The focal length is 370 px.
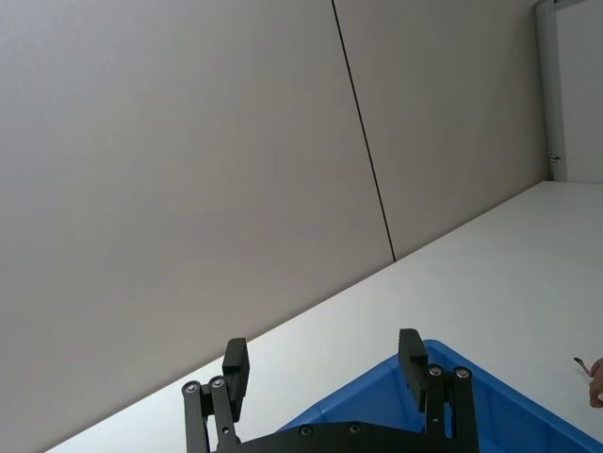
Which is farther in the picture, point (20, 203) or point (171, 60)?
point (171, 60)

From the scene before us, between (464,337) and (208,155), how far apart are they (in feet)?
1.266

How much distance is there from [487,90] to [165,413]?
73.9 centimetres

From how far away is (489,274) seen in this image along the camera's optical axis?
1.761 ft

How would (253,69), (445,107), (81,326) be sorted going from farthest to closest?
(445,107) > (253,69) > (81,326)

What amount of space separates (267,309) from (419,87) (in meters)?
0.441

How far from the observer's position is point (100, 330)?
1.492 ft

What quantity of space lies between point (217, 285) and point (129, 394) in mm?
176

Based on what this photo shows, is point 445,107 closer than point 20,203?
No

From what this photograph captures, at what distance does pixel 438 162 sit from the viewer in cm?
66.6

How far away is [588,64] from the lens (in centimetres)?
65.0

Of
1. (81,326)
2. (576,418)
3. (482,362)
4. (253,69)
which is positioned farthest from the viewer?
(253,69)

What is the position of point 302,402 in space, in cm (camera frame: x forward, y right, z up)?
(40.4, 0.0, -19.8)

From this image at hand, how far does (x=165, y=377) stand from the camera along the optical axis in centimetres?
49.9

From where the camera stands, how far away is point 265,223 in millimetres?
536

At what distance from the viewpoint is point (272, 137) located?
524 millimetres

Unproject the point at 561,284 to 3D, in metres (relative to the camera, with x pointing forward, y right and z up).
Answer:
(0.468, 0.328, -0.081)

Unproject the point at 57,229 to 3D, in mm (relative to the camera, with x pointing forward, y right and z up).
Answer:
(421, -281, -10)

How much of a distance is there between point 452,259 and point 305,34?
414mm

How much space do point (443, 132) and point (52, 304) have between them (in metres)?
0.641

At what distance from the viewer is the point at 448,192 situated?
68.9 centimetres

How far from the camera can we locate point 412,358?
157 mm

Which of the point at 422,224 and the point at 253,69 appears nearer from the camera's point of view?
the point at 253,69
